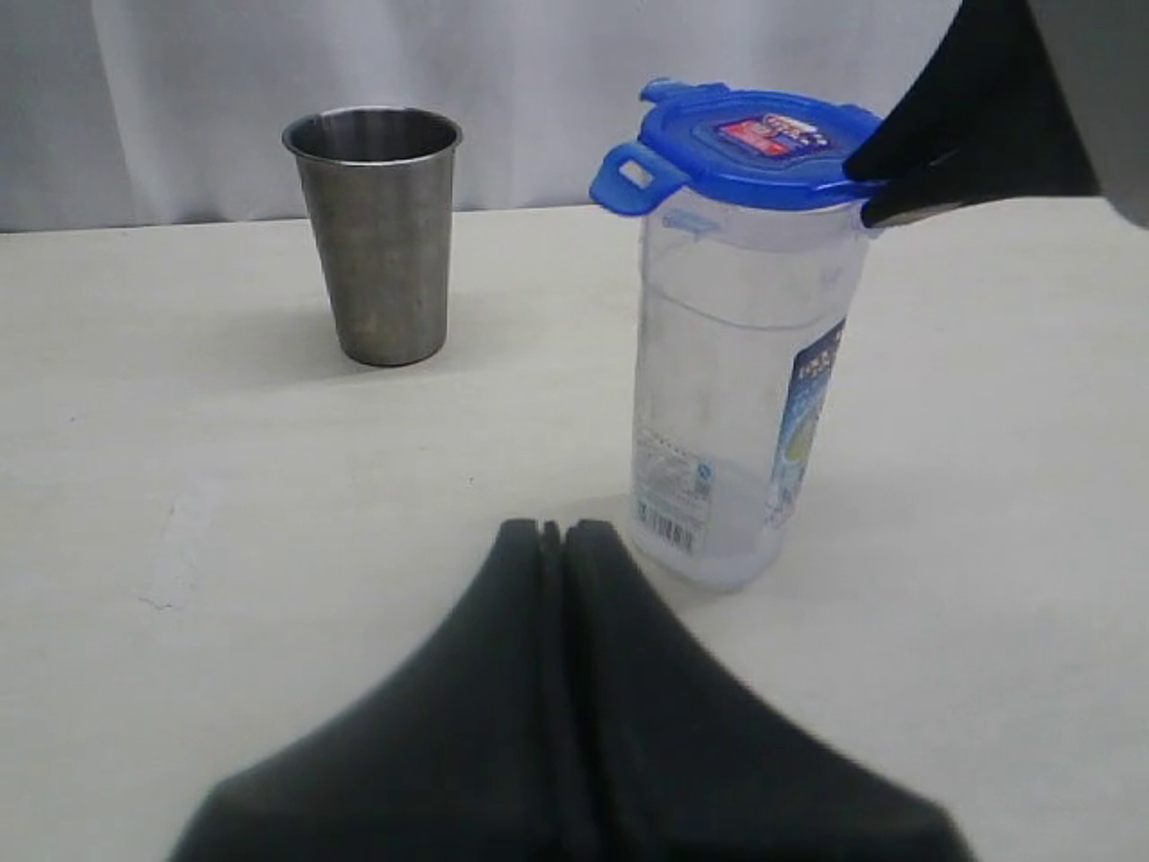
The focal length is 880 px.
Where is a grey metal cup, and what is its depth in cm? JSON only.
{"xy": [377, 234], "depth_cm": 44.9}
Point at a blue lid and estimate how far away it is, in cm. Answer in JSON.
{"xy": [747, 144], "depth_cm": 27.5}
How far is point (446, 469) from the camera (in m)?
0.432
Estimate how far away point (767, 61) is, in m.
0.677
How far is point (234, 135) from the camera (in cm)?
61.9
